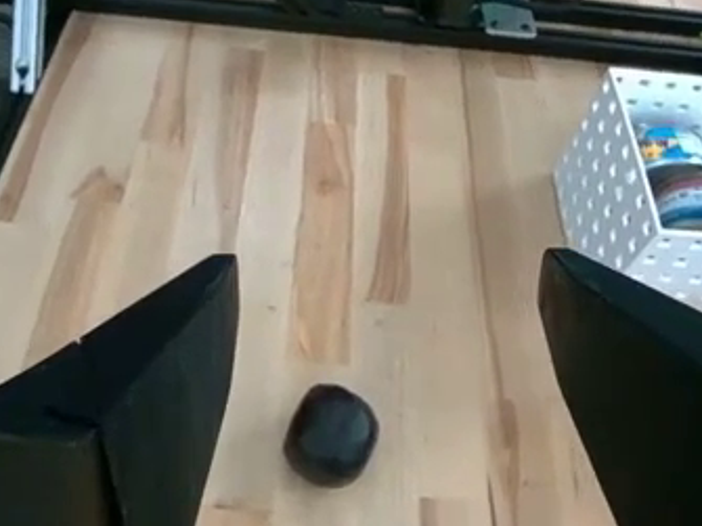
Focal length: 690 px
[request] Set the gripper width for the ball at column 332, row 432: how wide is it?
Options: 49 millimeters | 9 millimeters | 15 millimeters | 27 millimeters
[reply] 49 millimeters
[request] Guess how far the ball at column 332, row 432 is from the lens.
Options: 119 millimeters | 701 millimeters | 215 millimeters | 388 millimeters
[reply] 388 millimeters
